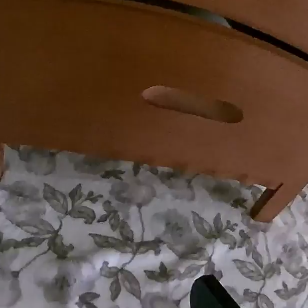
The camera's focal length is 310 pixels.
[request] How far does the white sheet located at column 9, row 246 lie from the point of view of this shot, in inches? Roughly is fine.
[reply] 12 in
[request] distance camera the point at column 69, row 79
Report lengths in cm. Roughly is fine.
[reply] 24 cm
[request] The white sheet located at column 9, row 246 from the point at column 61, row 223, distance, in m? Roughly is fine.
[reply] 0.07 m
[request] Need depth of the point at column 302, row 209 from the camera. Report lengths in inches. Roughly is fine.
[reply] 21 in
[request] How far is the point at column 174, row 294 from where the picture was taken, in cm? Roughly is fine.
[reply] 34 cm
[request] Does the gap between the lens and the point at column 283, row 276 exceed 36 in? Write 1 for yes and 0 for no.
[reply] 0
